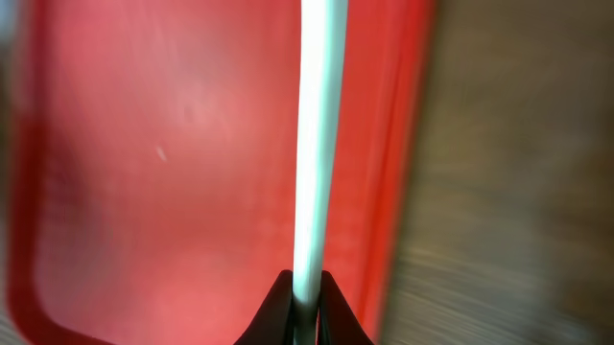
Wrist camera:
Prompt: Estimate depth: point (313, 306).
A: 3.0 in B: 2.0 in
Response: A

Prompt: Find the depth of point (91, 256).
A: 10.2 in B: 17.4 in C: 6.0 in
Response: A

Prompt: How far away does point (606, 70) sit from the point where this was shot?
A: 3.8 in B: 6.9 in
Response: B

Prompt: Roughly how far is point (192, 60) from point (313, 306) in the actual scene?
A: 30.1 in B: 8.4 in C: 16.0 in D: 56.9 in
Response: B

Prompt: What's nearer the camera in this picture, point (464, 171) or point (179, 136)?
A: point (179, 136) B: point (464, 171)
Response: B

